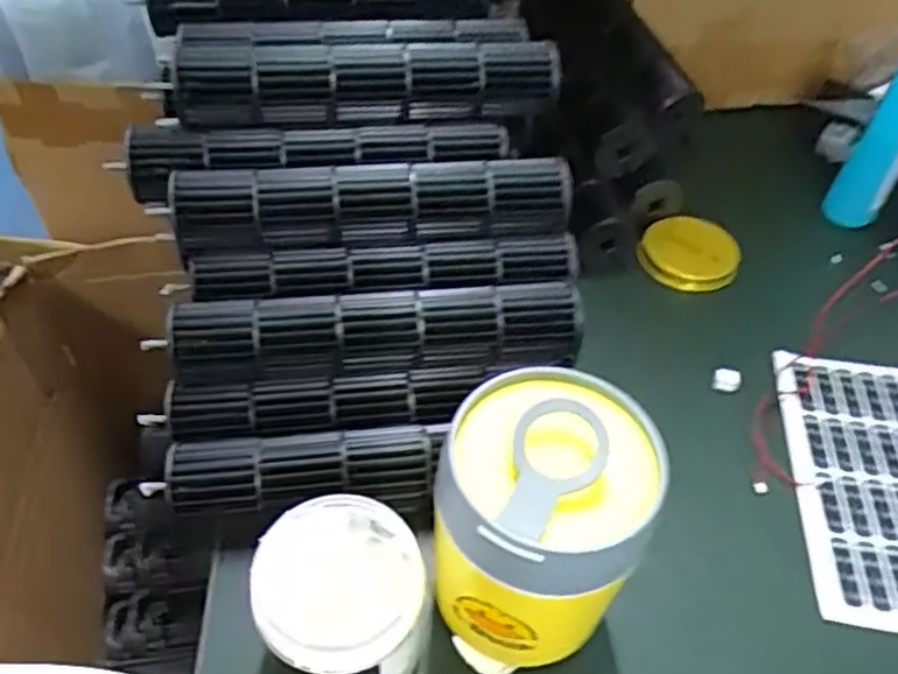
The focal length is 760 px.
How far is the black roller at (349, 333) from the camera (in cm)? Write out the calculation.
Endpoints: (166, 344), (582, 322)
Physical span ≈ 23.9 cm
Apparent span = √((582 − 166)² + (344 − 322)²) = 417 px
Distance = focal length × physical span ÷ apparent span = 760 × 23.9 ÷ 417 = 43.6 cm
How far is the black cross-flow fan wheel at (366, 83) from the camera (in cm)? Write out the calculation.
Endpoints: (174, 86), (560, 81)
Physical span ≈ 23.5 cm
Apparent span = √((560 − 174)² + (86 − 81)²) = 386 px
Distance = focal length × physical span ÷ apparent span = 760 × 23.5 ÷ 386 = 46.3 cm
